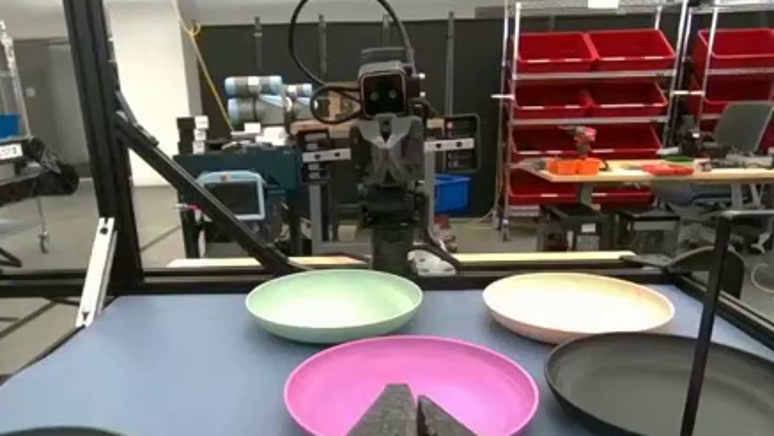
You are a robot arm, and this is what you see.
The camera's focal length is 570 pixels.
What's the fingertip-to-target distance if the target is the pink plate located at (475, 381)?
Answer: 37.4 cm
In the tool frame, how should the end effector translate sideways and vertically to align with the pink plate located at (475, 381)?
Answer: right: 9.2 cm, down: 16.7 cm
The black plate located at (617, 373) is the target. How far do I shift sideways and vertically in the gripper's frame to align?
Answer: right: 21.2 cm, down: 16.4 cm
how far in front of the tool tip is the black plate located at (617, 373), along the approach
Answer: 33.1 cm
